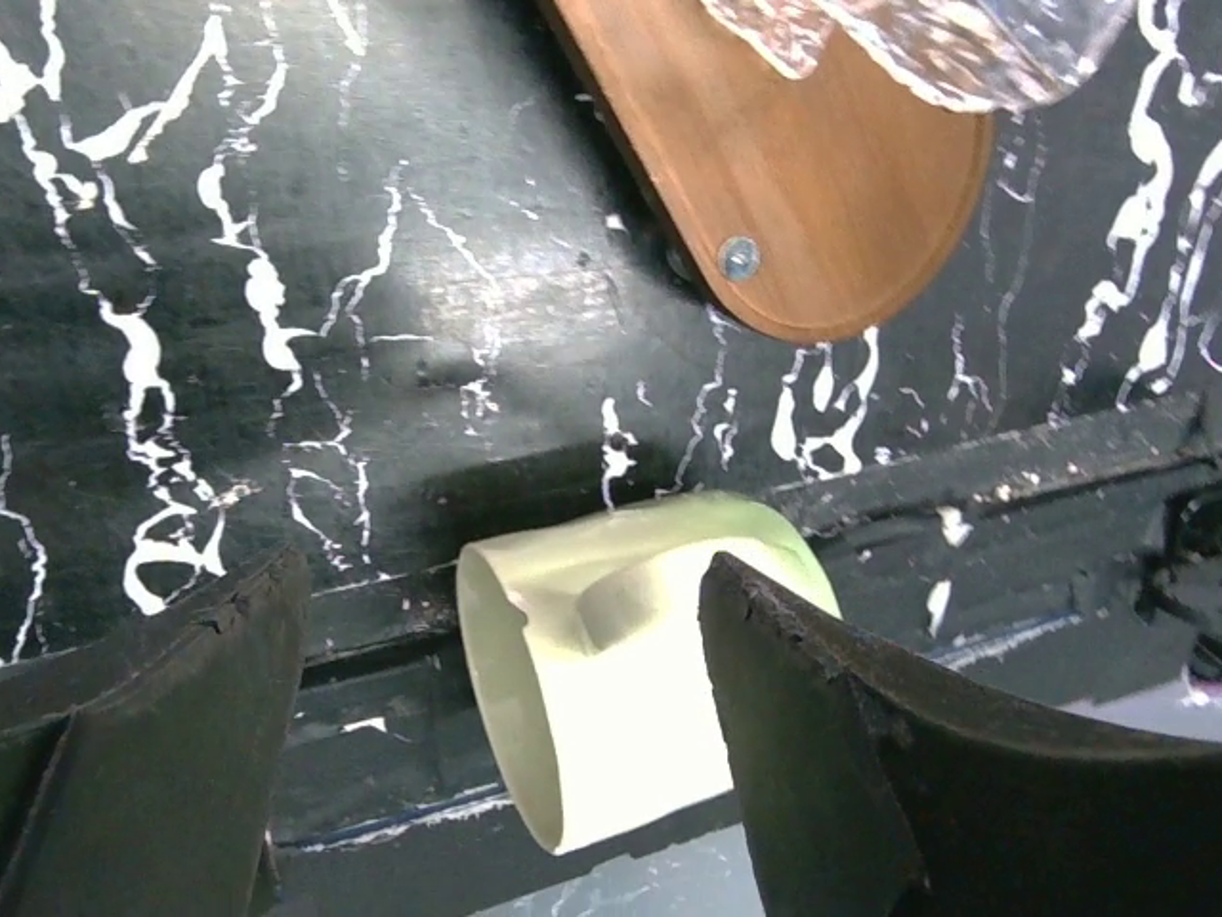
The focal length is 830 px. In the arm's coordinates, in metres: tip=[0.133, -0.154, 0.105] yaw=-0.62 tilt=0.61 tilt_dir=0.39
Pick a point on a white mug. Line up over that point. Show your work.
White mug: pixel (577, 591)
Where the gripper would land: (389, 417)
Error right in the image ≈ 0.029 m
Error up in the image ≈ -0.026 m
Image right, in the arm's axes = (cos(yaw), sin(yaw)) = (cos(-0.62), sin(-0.62)) = (0.814, -0.581)
Image up, in the arm's axes = (-sin(yaw), cos(yaw)) = (0.581, 0.814)
Move = error right × image right + error up × image up = 0.029 × (0.814, -0.581) + (-0.026) × (0.581, 0.814) = (0.009, -0.038) m
Goal = tip + move = (0.133, -0.154) + (0.009, -0.038) = (0.142, -0.192) m
Length of the move = √(0.009² + (-0.038)²) = 0.039 m
Lined up before the move (within 0.02 m)? 0.039 ≥ 0.02, so no
